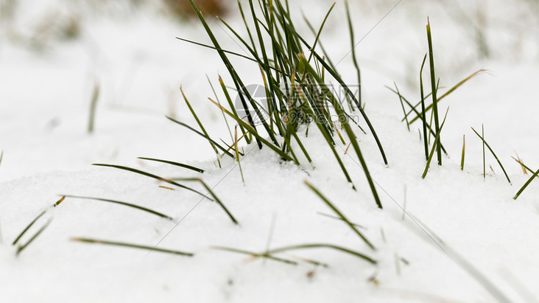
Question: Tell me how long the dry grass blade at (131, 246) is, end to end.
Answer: I'd guess 1.8 in.

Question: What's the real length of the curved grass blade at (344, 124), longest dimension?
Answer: I'd say 3.0 in.

